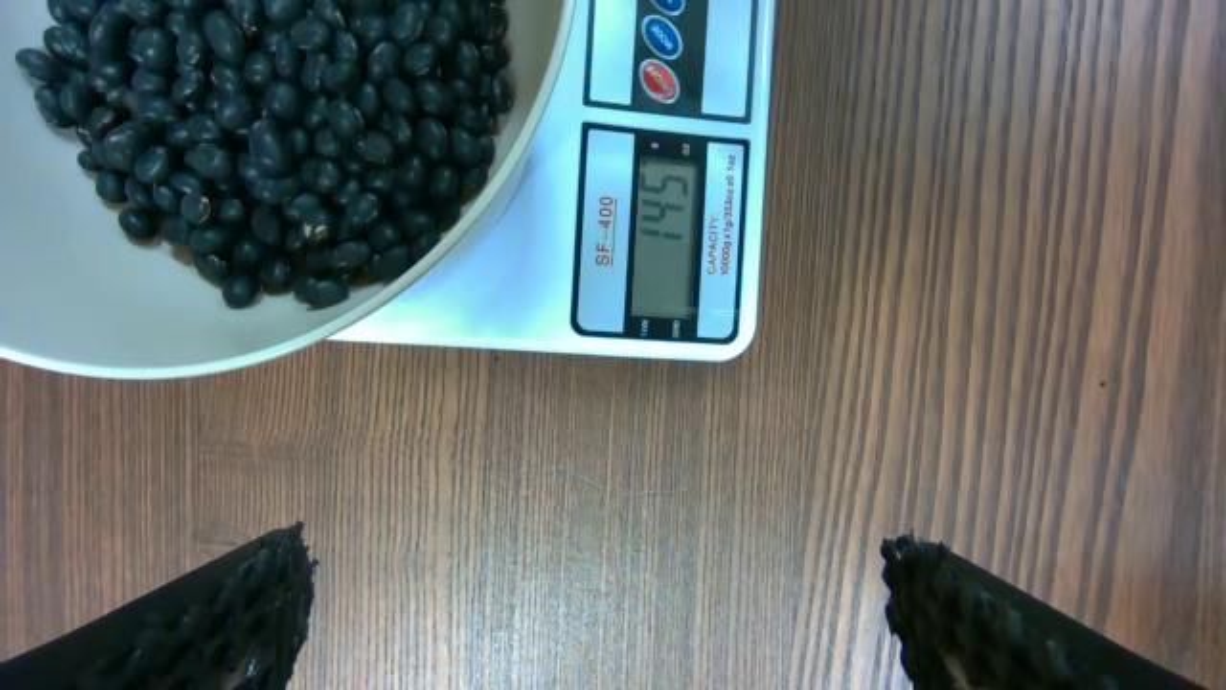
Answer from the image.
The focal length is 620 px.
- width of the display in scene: 19 mm
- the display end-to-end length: 51 mm
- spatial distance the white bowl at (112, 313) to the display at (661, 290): 146 mm
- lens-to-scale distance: 199 mm
